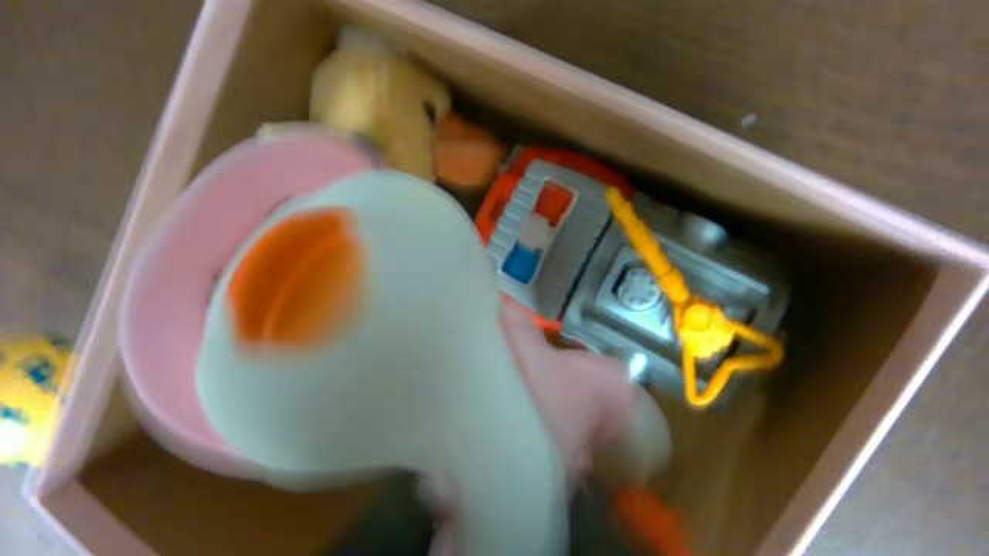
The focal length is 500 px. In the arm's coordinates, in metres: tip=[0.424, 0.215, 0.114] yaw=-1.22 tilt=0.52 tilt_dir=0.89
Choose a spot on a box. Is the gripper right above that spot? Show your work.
Box: pixel (890, 277)
Where the gripper would land: (572, 363)
Error right in the image: about 0.080 m
Error up in the image: about 0.036 m
Image right, in the arm's axes = (cos(yaw), sin(yaw)) = (cos(-1.22), sin(-1.22)) = (0.344, -0.939)
Image up, in the arm's axes = (-sin(yaw), cos(yaw)) = (0.939, 0.344)
Move = error right * image right + error up * image up = 0.080 * (0.344, -0.939) + 0.036 * (0.939, 0.344) = (0.061, -0.063) m
New position = tip + move = (0.424, 0.215) + (0.061, -0.063) = (0.485, 0.152) m
Length of the move = sqrt(0.061^2 + (-0.063)^2) = 0.088 m
Lined up (within 0.02 m)? 0.088 >= 0.02, so no
